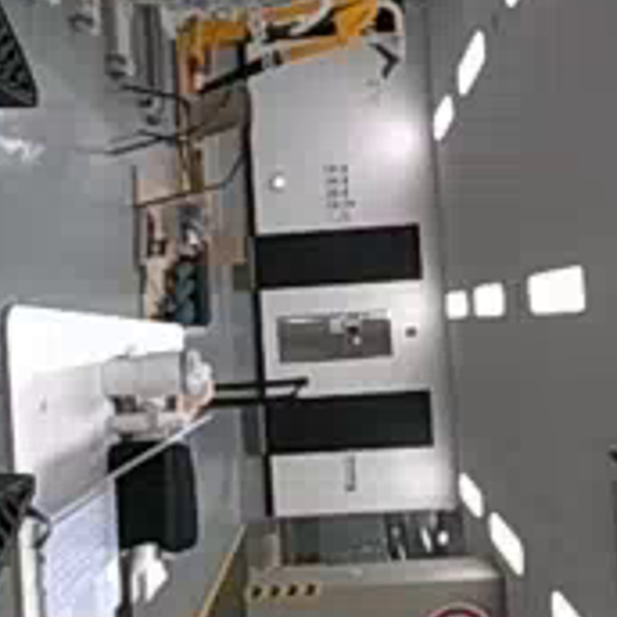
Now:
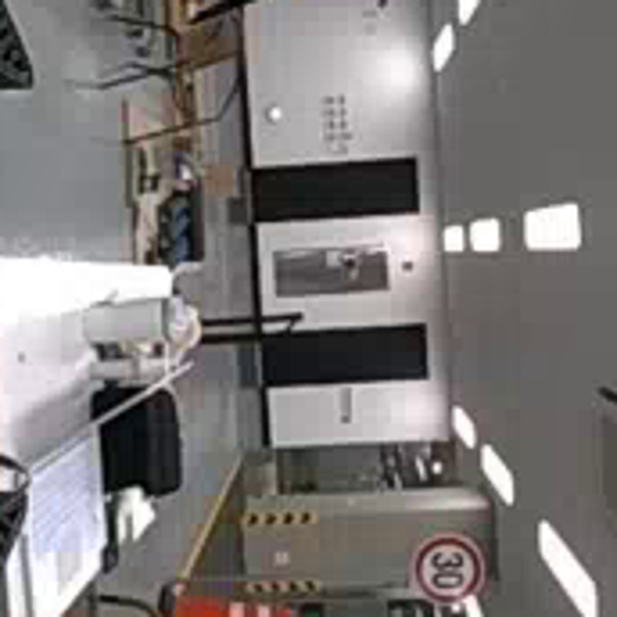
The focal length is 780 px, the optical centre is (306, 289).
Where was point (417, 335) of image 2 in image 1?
[421, 401]
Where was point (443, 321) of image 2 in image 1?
[447, 387]
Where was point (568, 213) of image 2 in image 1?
[572, 276]
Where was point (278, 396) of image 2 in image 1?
[281, 464]
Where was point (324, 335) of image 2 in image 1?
[327, 402]
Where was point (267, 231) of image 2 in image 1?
[270, 297]
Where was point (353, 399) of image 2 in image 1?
[357, 468]
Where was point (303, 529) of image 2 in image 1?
[307, 601]
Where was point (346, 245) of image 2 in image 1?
[349, 311]
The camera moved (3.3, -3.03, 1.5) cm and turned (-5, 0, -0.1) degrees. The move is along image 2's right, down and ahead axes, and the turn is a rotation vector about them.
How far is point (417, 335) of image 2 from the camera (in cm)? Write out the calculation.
Same point in image 1: (421, 401)
Lens distortion: small
With the camera's turn undone = (421, 401) rotated by (5, 0, 0.1) degrees = (420, 332)
Shift in x = 420 - 417 = 3 px, too small to triangulate
Depth ≈ 768.3 cm
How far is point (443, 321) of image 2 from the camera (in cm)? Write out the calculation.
Same point in image 1: (447, 387)
Lens distortion: small
With the camera's turn undone = (447, 387) rotated by (5, 0, 0.1) degrees = (446, 319)
Shift in x = 446 - 443 = 3 px, too small to triangulate
Depth ≈ 768.4 cm
